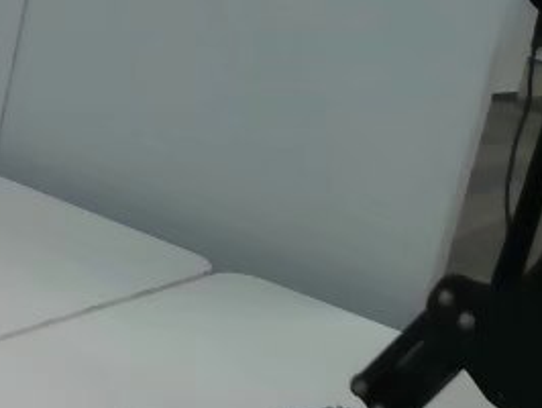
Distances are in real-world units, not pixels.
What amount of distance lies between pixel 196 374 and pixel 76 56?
1.321 ft

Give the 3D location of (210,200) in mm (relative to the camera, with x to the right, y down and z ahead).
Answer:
(-48, -2, 1004)

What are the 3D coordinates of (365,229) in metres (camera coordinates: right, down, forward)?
(0.072, 0.019, 0.959)

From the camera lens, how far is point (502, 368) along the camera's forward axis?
0.403 meters

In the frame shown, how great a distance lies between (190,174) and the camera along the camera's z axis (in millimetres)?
1007

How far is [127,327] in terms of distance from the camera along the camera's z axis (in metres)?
0.763

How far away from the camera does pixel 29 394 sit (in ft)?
2.079

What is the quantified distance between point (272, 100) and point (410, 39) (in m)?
0.120

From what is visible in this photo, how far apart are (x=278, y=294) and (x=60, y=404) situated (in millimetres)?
301

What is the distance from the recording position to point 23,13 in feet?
3.423

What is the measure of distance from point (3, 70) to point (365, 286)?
36.5 cm

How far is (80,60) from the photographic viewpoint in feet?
3.383

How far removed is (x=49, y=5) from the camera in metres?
1.035

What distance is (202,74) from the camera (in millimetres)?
991

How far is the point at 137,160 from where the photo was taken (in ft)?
3.360

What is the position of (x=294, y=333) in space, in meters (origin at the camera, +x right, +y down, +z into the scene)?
(0.015, 0.085, 0.831)
